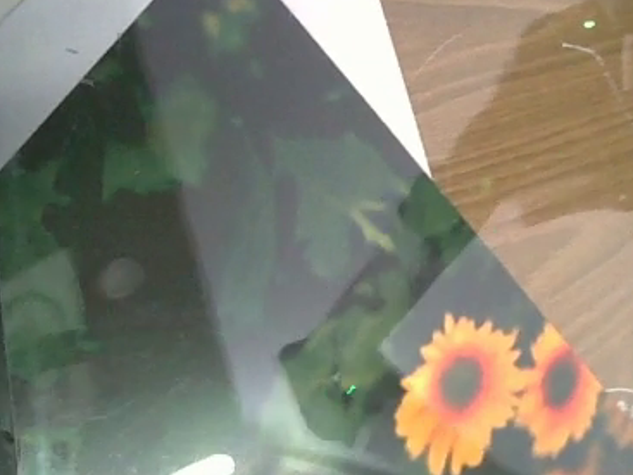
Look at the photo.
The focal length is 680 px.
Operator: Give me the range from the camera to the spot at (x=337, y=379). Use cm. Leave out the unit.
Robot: 17.0
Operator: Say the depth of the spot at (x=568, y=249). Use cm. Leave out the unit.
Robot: 22.7
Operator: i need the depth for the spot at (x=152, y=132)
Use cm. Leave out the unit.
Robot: 13.7
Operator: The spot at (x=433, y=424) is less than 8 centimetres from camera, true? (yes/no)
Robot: no
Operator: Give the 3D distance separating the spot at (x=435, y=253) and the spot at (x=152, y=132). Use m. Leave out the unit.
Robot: 0.088
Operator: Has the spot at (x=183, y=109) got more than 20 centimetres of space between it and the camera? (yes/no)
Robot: no
